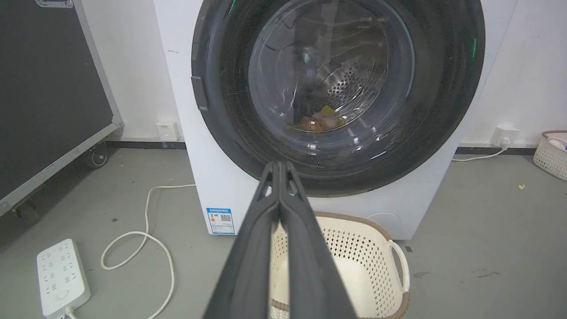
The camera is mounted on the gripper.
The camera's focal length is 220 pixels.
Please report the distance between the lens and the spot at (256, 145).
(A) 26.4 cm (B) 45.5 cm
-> (B)
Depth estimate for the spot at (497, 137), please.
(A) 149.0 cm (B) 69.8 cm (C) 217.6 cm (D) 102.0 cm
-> (D)
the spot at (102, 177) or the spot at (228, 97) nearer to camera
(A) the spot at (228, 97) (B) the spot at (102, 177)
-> (A)
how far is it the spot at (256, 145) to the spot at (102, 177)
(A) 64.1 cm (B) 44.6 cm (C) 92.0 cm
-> (C)
